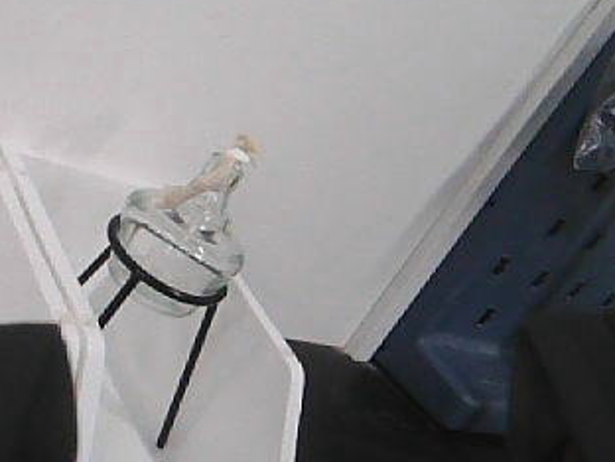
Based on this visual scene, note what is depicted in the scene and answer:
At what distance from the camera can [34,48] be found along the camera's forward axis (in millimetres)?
585

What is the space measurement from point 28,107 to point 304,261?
1.008ft

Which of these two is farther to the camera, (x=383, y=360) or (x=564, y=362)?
(x=383, y=360)

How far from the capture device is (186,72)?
0.653 metres

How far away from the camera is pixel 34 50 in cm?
58.6

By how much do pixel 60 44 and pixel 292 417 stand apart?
268 mm

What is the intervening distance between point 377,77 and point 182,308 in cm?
27.7

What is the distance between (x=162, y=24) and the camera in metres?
0.620

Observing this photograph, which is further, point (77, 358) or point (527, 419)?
point (77, 358)

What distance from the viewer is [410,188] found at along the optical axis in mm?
848

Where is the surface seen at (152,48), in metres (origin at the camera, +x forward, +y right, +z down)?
(0.628, -0.103, -0.119)

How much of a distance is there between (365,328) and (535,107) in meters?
0.261

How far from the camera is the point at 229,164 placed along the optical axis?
550mm

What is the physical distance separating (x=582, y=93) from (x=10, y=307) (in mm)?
538

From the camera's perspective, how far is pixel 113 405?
65.4 centimetres

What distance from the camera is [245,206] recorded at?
0.764m

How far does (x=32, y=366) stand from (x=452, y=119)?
73.7 cm

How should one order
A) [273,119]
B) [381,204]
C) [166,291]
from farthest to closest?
[381,204] → [273,119] → [166,291]

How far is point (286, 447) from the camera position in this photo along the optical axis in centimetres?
58.4

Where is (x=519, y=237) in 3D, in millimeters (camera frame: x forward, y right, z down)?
(924, 198, 7)

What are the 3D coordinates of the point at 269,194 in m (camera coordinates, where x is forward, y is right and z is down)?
(0.767, -0.032, -0.028)

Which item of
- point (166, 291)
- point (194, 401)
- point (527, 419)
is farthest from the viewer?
point (194, 401)

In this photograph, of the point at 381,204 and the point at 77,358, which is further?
the point at 381,204
